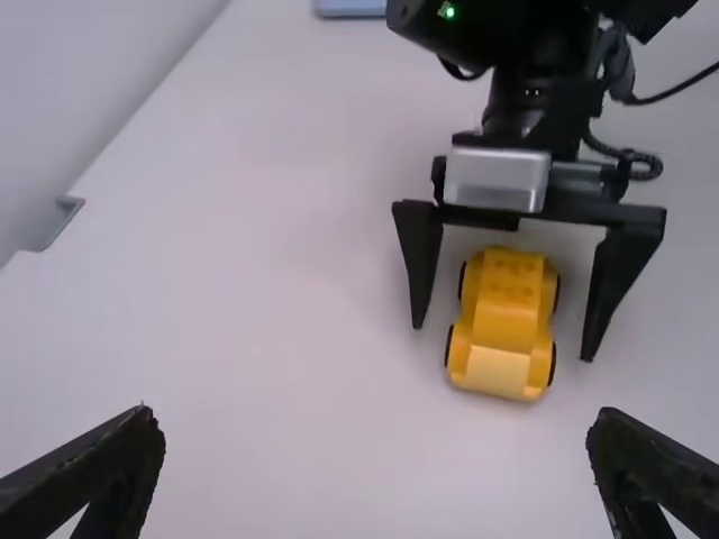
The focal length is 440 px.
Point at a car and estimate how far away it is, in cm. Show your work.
Location: (502, 326)
Opposite edges: (493, 395), (520, 250)
Apparent span = √((520 − 493)² + (395 − 250)²) = 147 px
True span ≈ 8.6 cm
Distance = focal length × true span ÷ apparent span = 440 × 8.6 ÷ 147 = 25.7 cm
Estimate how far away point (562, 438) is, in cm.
24.3
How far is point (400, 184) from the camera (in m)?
0.367
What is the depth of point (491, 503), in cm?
23.1
